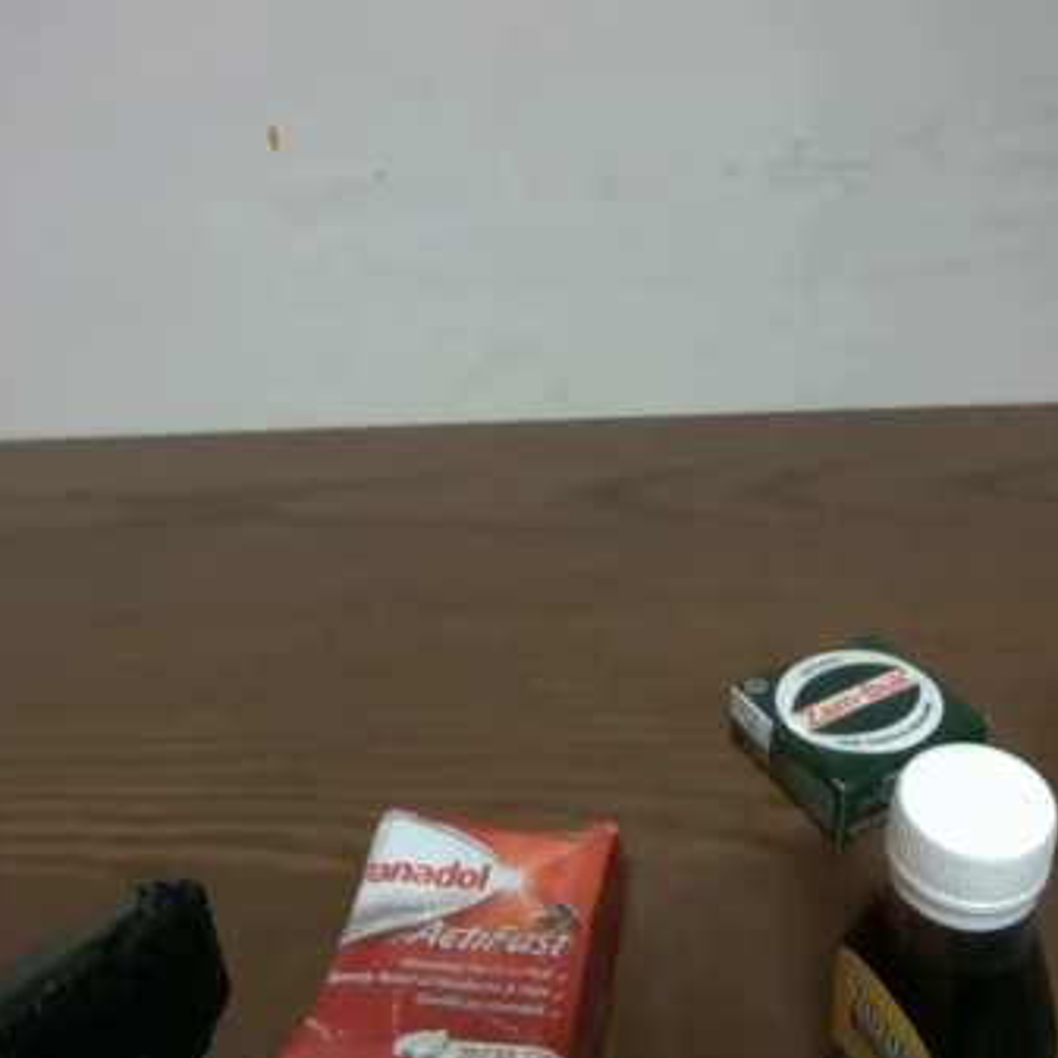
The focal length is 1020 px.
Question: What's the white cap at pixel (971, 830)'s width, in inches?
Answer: approx. 1.1 inches

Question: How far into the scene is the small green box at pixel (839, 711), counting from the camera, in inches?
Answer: approx. 13.5 inches

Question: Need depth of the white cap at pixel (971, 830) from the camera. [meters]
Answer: approx. 0.181 meters

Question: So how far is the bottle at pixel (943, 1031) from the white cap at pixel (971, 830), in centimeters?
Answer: approx. 4.7 centimeters

